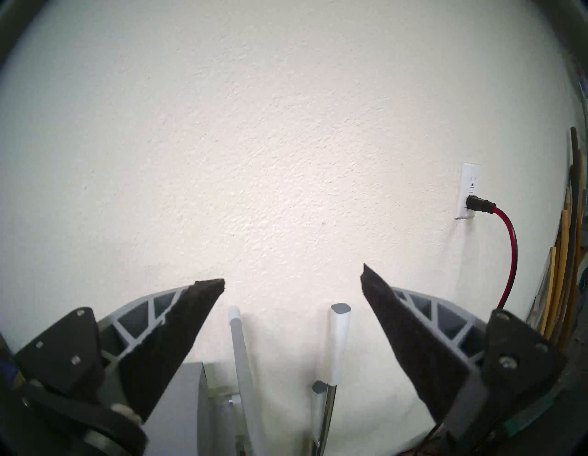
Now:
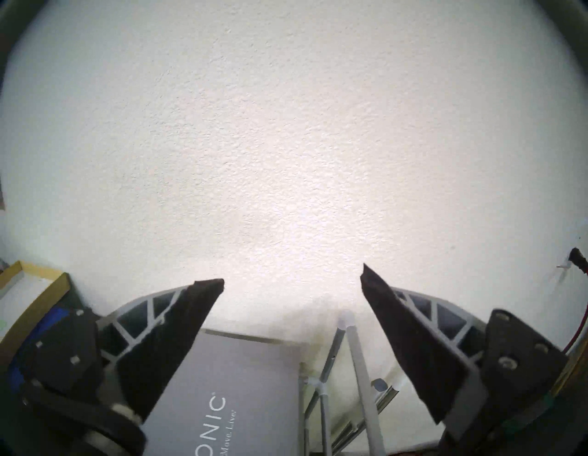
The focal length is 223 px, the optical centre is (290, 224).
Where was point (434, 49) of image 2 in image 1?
[246, 56]
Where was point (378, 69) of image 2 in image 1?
[200, 82]
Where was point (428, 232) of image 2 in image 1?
[293, 214]
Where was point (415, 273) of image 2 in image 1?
[297, 257]
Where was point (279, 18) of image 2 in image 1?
[114, 61]
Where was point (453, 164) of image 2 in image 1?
[292, 148]
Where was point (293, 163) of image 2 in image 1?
[144, 175]
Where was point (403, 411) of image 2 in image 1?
[366, 410]
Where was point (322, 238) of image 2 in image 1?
[194, 242]
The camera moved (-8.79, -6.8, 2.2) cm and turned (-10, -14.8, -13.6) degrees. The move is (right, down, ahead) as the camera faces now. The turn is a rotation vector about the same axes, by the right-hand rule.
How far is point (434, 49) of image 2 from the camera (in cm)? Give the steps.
Match in image 1: (246, 56)
Lens distortion: too large to triangulate
Estimated depth: about 19.2 cm
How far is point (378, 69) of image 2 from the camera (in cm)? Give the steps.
Match in image 1: (200, 82)
Lens distortion: too large to triangulate
Estimated depth: about 20.6 cm
